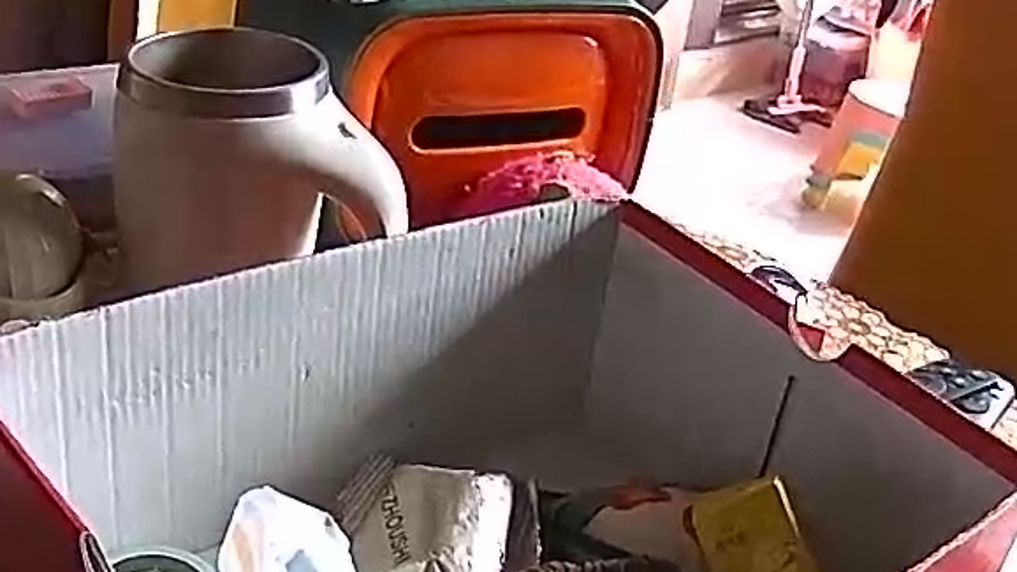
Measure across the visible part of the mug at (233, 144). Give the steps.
Real span ≈ 10.0 cm
Edge pixels: (115, 172), (352, 118)
Apparent span = √((352 - 115)² + (172 - 118)²) = 243 px
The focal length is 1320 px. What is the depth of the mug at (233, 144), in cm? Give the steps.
Depth = focal length · real span / apparent span = 1320 · 10.0 / 243 = 54.3 cm
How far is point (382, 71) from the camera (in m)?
0.59
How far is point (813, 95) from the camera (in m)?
2.58
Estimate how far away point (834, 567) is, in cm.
46.4
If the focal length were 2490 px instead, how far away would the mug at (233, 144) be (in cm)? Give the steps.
Depth = focal length · real span / apparent span = 2490 · 10.0 / 243 = 102.5 cm
